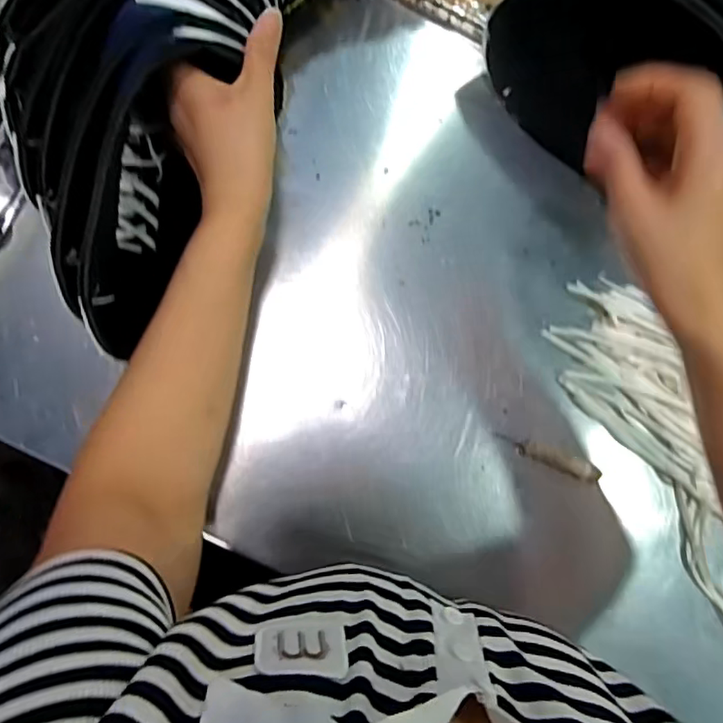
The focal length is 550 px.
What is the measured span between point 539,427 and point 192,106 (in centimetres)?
36.2

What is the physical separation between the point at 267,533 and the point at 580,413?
28.3 centimetres

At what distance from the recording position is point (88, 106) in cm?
32.1

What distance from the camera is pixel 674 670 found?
45.0cm

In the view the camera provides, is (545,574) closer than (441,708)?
No

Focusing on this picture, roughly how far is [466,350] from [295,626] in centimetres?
28.2

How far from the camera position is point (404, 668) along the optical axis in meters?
0.254

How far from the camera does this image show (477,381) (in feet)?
1.542

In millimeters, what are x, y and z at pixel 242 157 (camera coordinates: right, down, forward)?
(-76, -129, 349)

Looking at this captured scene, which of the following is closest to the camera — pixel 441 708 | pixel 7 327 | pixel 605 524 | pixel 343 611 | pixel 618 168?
pixel 441 708

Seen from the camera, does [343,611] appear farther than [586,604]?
No

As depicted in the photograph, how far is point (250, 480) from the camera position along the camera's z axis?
450 millimetres

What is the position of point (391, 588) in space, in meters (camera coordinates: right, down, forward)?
(0.016, 0.123, 0.299)

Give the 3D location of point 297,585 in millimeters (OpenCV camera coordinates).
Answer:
(-34, 120, 295)

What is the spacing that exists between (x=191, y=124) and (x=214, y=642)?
29.7 cm

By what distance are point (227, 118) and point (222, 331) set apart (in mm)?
134

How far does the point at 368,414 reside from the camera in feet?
1.551

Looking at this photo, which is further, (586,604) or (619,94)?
(586,604)

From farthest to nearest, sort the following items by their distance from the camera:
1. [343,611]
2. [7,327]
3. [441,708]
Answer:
[7,327]
[343,611]
[441,708]

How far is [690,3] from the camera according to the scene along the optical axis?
14.85 inches

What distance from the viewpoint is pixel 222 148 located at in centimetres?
34.6

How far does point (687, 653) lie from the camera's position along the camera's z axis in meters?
0.453

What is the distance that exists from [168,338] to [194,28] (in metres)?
0.193
